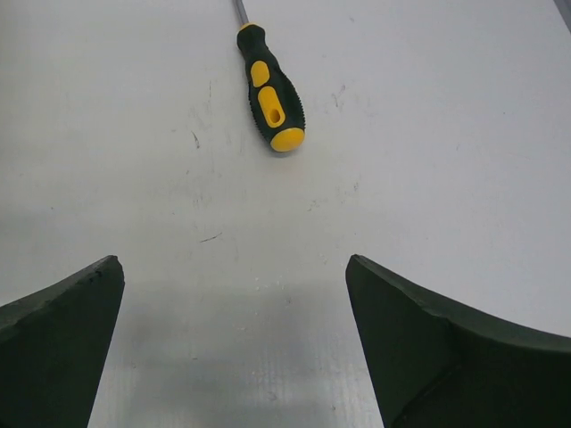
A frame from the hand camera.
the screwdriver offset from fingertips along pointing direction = 5 inches.
